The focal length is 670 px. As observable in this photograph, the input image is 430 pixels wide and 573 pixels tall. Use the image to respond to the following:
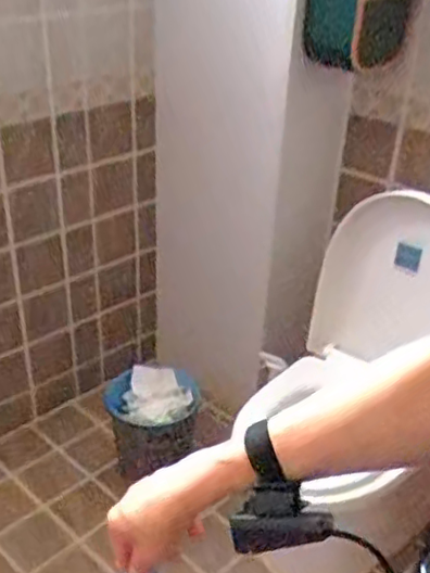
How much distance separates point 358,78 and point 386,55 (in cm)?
6.4

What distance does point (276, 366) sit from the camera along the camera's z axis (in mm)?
1621

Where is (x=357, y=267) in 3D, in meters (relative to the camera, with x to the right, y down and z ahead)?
(0.271, -0.035, 1.295)

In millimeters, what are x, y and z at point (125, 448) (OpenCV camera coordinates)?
(-198, 359, 1457)

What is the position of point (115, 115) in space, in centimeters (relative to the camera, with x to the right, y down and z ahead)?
(-23.7, -40.4, 162.8)

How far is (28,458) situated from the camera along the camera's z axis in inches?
63.34

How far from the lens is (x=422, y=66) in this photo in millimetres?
1382

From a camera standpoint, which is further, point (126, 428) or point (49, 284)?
point (49, 284)

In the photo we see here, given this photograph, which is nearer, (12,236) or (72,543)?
(72,543)

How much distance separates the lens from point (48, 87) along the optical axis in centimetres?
155.7

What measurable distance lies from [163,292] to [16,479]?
1.952 feet

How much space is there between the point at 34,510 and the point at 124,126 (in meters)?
0.944

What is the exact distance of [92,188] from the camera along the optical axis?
1676mm

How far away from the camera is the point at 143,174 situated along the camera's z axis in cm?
175.4

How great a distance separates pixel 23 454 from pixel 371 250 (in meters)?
0.960

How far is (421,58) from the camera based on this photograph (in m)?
1.372

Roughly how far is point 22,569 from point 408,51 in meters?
1.317

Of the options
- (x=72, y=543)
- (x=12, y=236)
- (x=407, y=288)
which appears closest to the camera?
(x=407, y=288)

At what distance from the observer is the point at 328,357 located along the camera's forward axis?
140.2cm

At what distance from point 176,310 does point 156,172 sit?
367mm

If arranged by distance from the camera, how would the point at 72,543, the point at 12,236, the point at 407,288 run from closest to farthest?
the point at 407,288
the point at 72,543
the point at 12,236

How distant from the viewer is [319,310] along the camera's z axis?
138.6 centimetres

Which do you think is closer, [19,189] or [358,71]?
[358,71]
